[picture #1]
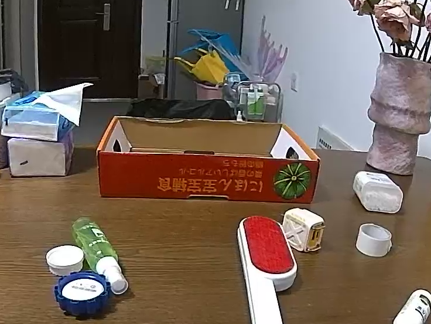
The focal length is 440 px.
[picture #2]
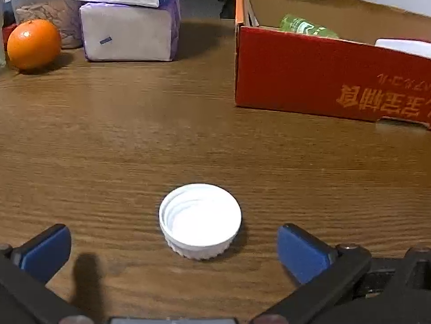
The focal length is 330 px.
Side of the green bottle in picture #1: left.
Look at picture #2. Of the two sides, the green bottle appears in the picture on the right.
